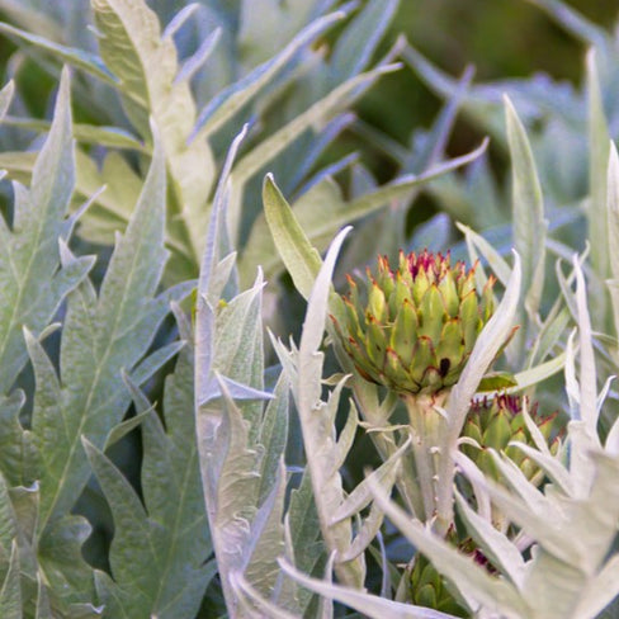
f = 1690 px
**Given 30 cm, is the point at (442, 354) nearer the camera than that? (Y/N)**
N.

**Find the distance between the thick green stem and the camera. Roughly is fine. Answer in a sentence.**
The depth is 60 cm.

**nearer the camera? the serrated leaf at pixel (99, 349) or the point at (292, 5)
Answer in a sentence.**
The serrated leaf at pixel (99, 349) is closer.

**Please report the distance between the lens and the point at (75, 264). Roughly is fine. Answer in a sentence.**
Its depth is about 67 cm.

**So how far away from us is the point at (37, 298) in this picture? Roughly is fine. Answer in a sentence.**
It's about 66 cm away.

